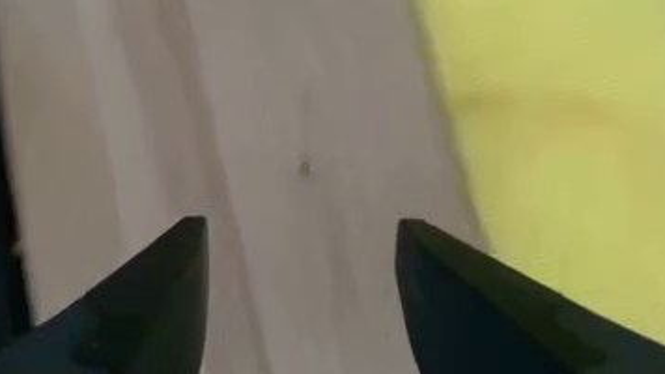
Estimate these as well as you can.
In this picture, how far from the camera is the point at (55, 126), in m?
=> 0.239 meters
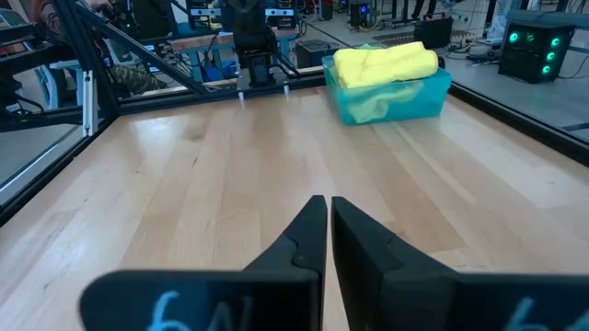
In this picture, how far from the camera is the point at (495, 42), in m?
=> 3.084 meters
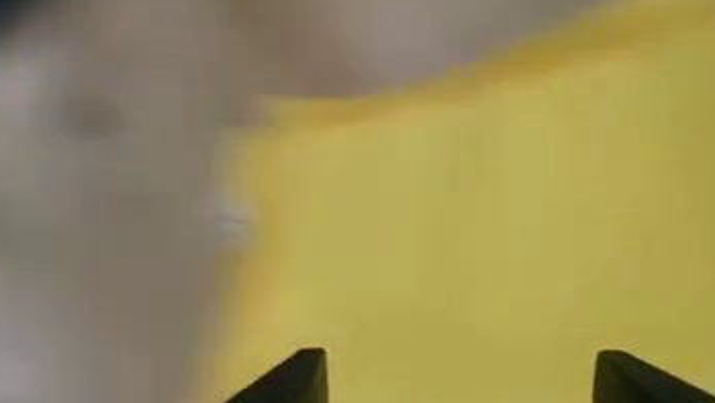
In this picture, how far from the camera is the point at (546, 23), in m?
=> 0.265 meters
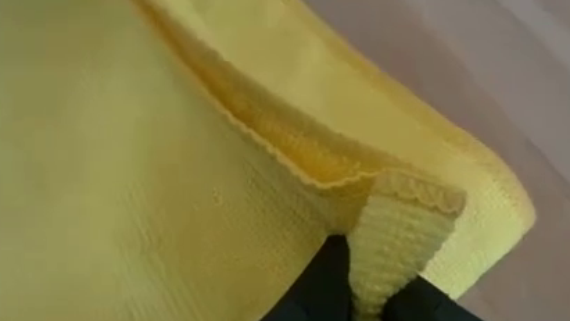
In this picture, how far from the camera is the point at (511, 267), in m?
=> 0.129 meters
